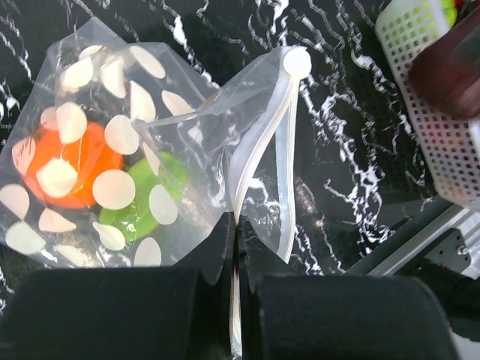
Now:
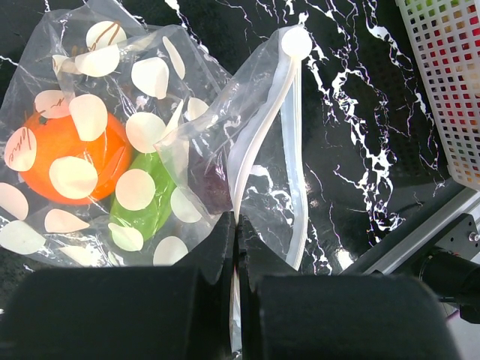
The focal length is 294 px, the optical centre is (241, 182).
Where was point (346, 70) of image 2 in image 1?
[335, 94]
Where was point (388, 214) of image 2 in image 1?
[378, 226]
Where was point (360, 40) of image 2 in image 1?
[347, 68]
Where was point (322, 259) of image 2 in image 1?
[314, 267]
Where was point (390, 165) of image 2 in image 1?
[378, 180]
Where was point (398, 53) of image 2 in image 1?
[383, 80]
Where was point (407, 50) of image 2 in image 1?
[390, 77]
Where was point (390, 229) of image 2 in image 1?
[380, 240]
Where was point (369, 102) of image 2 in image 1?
[357, 123]
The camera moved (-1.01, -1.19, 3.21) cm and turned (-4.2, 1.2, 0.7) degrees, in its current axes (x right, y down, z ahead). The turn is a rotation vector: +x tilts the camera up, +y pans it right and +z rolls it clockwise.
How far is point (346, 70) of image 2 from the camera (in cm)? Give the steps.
Match in image 1: (335, 94)
Lens distortion: small
Without the rotation = (335, 94) rotated by (4.2, -1.2, -0.7) degrees = (329, 69)
Disparity in x = 329 - 346 = -17 px
Pixels from centre = 329 - 241 = 88 px
Depth = (focal length * move right - pixels from centre * move ahead) / disparity = (294 * (-1.01) - 88 * 3.21) / (-17) = (-296.94 - 282.48) / (-17) = -579.42 / (-17) = 34.1 cm
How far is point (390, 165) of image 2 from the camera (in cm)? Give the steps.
Match in image 1: (378, 180)
Lens distortion: small
Without the rotation = (378, 180) rotated by (4.2, -1.2, -0.7) degrees = (371, 157)
Disparity in x = 371 - 390 = -19 px
Pixels from centre = 371 - 241 = 130 px
Depth = (focal length * move right - pixels from centre * move ahead) / disparity = (294 * (-1.01) - 130 * 3.21) / (-19) = (-296.94 - 417.3) / (-19) = -714.24 / (-19) = 37.6 cm
